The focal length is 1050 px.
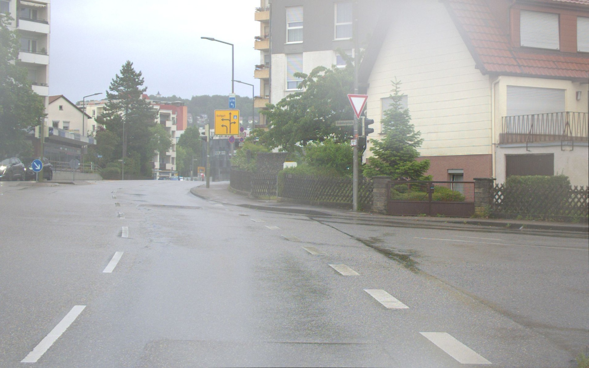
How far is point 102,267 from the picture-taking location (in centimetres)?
1427

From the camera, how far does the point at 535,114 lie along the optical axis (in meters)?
33.1

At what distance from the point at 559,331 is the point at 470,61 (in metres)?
24.7

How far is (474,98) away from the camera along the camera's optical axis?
33.7m

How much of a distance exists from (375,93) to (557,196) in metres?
12.9

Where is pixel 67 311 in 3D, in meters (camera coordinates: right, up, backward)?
(-2.25, -1.31, -10.54)

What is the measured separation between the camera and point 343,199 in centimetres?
3312

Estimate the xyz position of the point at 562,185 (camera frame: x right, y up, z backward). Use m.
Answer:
(7.06, -0.15, -27.48)

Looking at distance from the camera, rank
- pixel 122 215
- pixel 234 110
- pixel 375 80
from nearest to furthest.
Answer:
pixel 122 215 < pixel 375 80 < pixel 234 110

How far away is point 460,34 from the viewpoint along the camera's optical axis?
34416 millimetres

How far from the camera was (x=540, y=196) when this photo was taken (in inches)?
1123

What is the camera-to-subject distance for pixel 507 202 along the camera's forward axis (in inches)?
1126

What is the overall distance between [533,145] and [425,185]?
3.44 m

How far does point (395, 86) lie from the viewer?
37.9 m

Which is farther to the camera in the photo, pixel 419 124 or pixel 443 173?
pixel 443 173

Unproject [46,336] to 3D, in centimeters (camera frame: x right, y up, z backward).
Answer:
(-210, -133, -898)

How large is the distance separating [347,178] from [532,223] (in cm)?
1060

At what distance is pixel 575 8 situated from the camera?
34614mm

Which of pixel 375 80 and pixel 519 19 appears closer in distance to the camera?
pixel 519 19

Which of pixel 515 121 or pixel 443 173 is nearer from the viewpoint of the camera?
pixel 515 121

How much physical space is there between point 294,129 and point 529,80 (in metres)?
11.5

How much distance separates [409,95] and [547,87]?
4.49 metres

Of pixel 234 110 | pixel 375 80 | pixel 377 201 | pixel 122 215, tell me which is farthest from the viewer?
pixel 234 110
